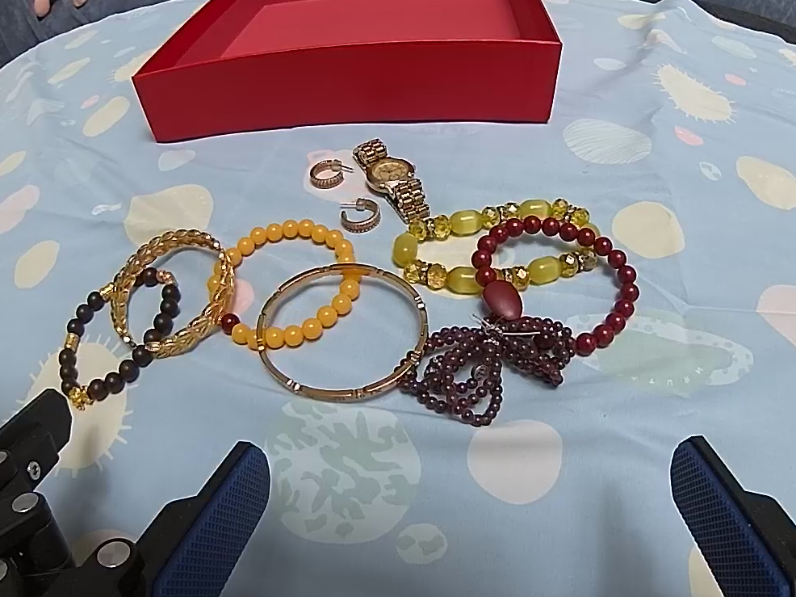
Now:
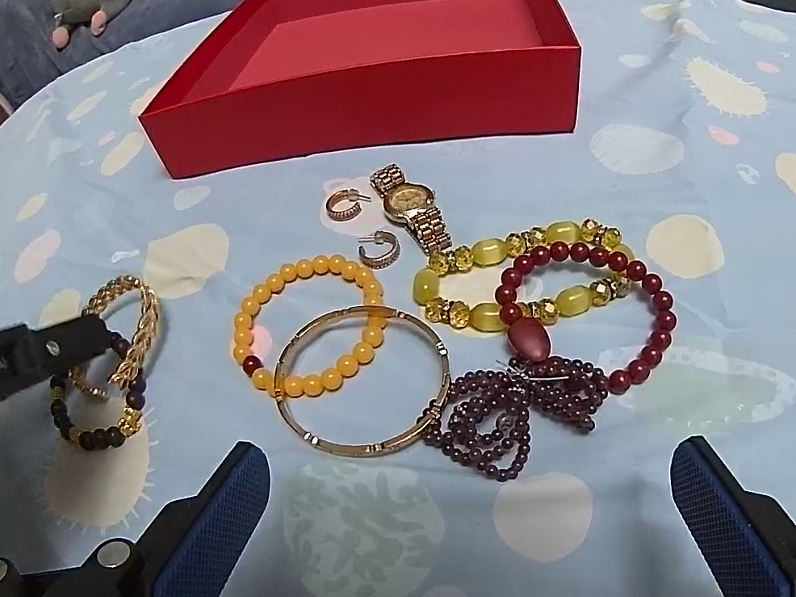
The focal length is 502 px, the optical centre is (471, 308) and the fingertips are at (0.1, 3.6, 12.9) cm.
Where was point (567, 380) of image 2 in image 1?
[538, 336]
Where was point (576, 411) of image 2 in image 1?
[545, 366]
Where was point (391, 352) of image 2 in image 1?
[369, 306]
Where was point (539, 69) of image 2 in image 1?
[519, 62]
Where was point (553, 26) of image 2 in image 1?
[535, 23]
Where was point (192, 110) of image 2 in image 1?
[182, 75]
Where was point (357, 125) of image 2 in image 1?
[341, 102]
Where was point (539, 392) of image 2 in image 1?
[512, 346]
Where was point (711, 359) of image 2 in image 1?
[672, 329]
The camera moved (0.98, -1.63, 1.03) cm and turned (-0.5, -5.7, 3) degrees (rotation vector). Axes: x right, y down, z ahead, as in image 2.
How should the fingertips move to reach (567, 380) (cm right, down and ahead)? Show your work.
Match in image 1: (538, 336)
Lens distortion: small
Without the rotation = (538, 336) rotated by (0.5, 5.7, -3) degrees = (591, 327)
Shift in y = 327 - 380 = -53 px
Pixels from centre = 327 - 308 = 19 px
Depth = (focal length × move down - pixels from centre × move ahead) / shift = (502 × (-1.63) - 19 × 1.03) / (-53) = (-818.26 - 19.57) / (-53) = -837.83 / (-53) = 15.8 cm
Right of the camera = (x - centre x) × depth / focal length = (567 - 471) × 15.8 / 502 = 3.0 cm
Down from the camera = (y - centre y) × depth / focal length = (380 - 308) × 15.8 / 502 = 2.3 cm
From the fingertips = (right, down, depth) - fingertips = (3.0, 2.3, 15.8) - (0.1, 3.6, 12.9) = (2.9, -1.3, 2.9) cm
Would the fingertips close on that exact spot? no
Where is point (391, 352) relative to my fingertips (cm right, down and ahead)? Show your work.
Match in image 1: (369, 306)
Lens distortion: small
Without the rotation = (369, 306) rotated by (0.5, 5.7, -3) degrees = (420, 306)
Shift in y = 306 - 352 = -46 px
Pixels from centre = 306 - 308 = -2 px
Depth = (focal length × move down - pixels from centre × move ahead) / shift = (502 × (-1.63) - (-2) × 1.03) / (-46) = (-818.26 - (-2.06)) / (-46) = -816.2 / (-46) = 17.7 cm
Right of the camera = (x - centre x) × depth / focal length = (391 - 471) × 17.7 / 502 = -2.8 cm
Down from the camera = (y - centre y) × depth / focal length = (352 - 308) × 17.7 / 502 = 1.6 cm
From the fingertips = (right, down, depth) - fingertips = (-2.8, 1.6, 17.7) - (0.1, 3.6, 12.9) = (-2.9, -2.0, 4.8) cm
Would the fingertips close on that exact spot? no
